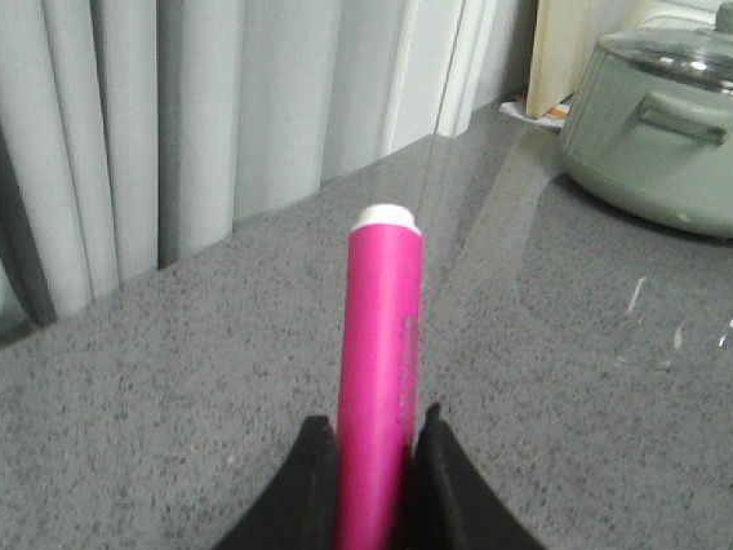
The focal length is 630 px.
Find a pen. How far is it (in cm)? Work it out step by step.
Location: (380, 375)
Edge pixels: (338, 410), (414, 414)
Size in pixels = sqrt((414 - 338)**2 + (414 - 410)**2) = 76 px
Physical size ~ 1.4 cm
Distance = focal length * physical size / size in pixels = 630 * 1.4 / 76 = 11.6 cm
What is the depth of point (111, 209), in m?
0.384
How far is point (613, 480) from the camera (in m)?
0.306
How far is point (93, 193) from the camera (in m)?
0.362
